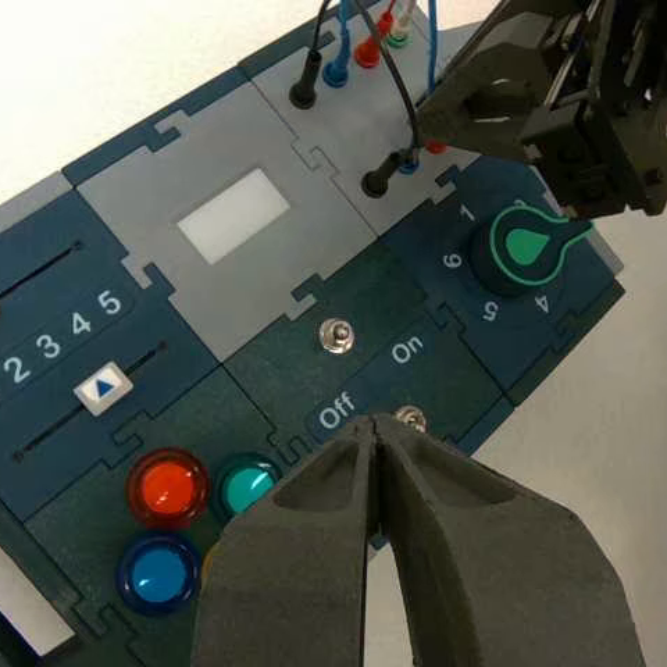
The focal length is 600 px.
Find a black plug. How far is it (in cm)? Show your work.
Pixel: (303, 96)
Endpoints: (300, 109), (309, 52)
Apparent span = √((309 − 300)² + (109 − 52)²) = 58 px
Physical span ≈ 2.6 cm
Distance from the camera = focal length × physical span / apparent span = 600 × 2.6 / 58 = 26.9 cm
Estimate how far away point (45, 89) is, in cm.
34.9
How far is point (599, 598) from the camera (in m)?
0.070
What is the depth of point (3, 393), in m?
0.238
